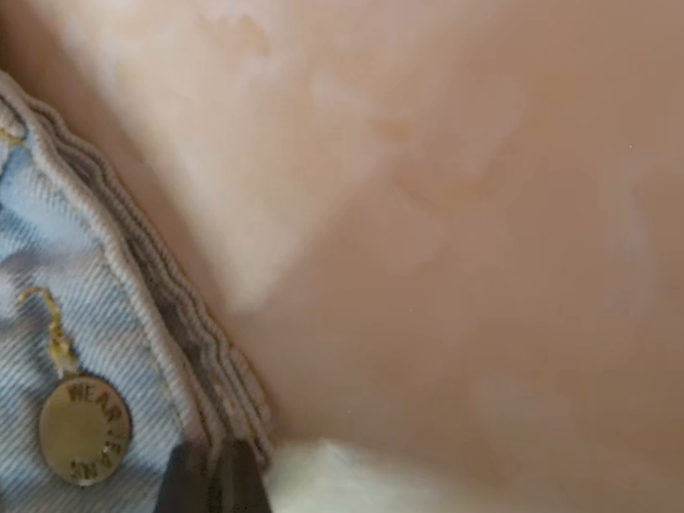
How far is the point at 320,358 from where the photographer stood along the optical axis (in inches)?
3.91

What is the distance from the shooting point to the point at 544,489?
9.5 cm

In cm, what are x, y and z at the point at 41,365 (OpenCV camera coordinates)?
(-5.4, 1.9, 9.5)

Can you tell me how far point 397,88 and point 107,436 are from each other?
0.235 ft

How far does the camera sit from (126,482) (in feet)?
0.320

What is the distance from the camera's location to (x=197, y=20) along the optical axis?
0.082 metres

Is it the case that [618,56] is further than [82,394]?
No

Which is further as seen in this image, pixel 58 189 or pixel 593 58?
pixel 58 189

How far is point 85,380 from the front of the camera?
95 mm

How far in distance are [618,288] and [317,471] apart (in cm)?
5.8

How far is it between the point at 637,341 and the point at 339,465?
5.1cm

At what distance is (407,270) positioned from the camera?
8.8 cm

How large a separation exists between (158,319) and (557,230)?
60 mm

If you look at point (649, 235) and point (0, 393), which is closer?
point (649, 235)

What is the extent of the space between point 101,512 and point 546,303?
0.078 m

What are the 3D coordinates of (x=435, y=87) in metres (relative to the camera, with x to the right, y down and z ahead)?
(0.011, -0.021, 0.076)

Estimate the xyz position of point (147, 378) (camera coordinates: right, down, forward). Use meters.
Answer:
(-0.033, 0.019, 0.094)

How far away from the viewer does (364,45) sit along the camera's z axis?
7.6 centimetres

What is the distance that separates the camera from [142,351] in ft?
0.308

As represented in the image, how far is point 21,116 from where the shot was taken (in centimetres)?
8.8

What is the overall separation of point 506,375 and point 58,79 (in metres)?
0.087
